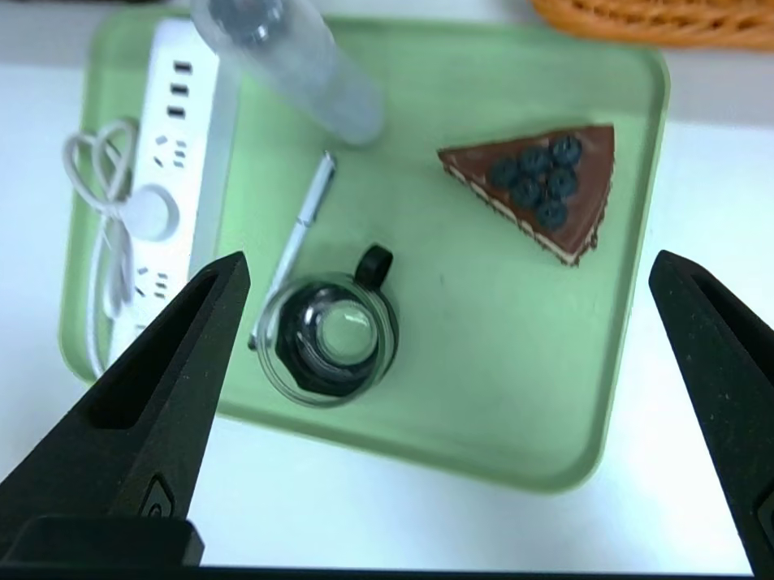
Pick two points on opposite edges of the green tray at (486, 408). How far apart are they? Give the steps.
Actual span ~ 26.5 cm
Edge pixels: (225, 204), (634, 276)
Span in pixels = sqrt((634 - 225)**2 + (276 - 204)**2) = 415 px
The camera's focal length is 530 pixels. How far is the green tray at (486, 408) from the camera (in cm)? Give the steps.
Depth = focal length * actual span / span in pixels = 530 * 26.5 / 415 = 33.8 cm
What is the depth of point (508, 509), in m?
0.320
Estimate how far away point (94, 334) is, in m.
0.379
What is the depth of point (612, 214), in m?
0.305
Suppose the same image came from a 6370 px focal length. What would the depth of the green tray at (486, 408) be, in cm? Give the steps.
Depth = focal length * actual span / span in pixels = 6370 * 26.5 / 415 = 406.8 cm
